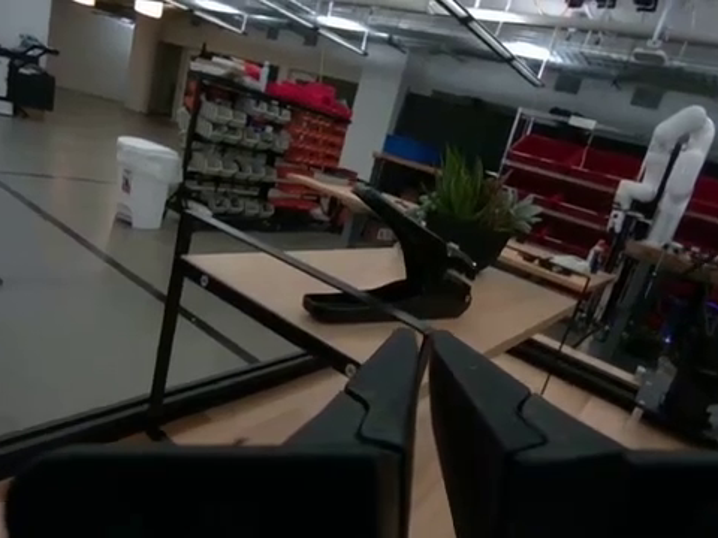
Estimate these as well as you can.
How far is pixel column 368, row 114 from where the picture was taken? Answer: I'd say 458.6 cm.
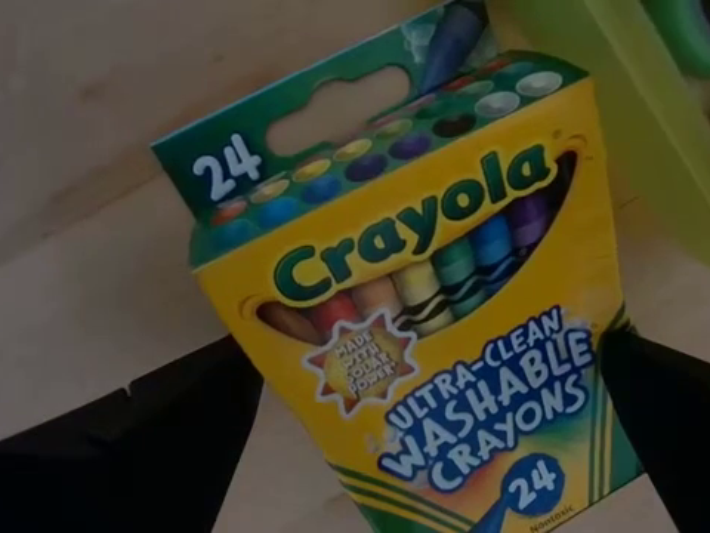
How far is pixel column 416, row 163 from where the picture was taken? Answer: I'd say 7.3 cm.
